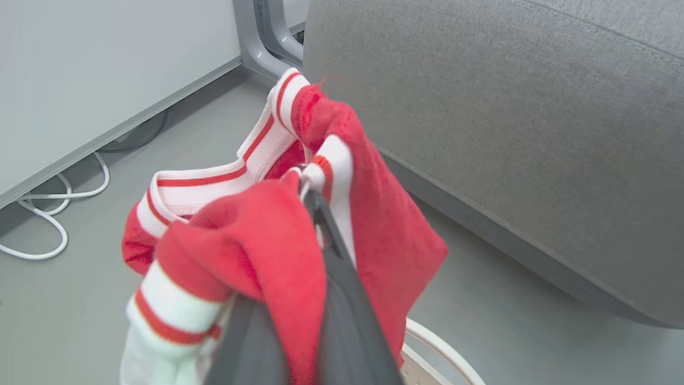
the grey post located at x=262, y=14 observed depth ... 68 centimeters
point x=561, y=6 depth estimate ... 29 centimeters
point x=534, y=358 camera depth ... 45 centimeters
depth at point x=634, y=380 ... 44 centimeters
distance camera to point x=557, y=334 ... 47 centimeters
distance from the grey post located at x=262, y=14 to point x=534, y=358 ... 71 centimeters
